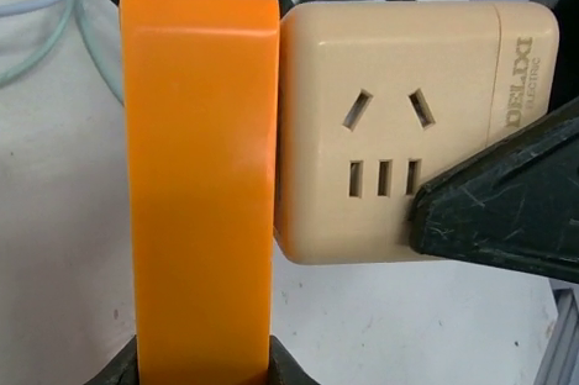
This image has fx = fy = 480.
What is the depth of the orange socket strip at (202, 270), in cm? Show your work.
True size ≈ 3.0 cm
Edges: (133, 270), (270, 270)
Size in the image = 270 - 133 = 137 px
Depth = focal length * true size / size in the image = 480 * 3.0 / 137 = 10.5 cm
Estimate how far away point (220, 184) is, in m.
0.098
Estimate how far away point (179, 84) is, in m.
0.092
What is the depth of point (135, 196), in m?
0.097
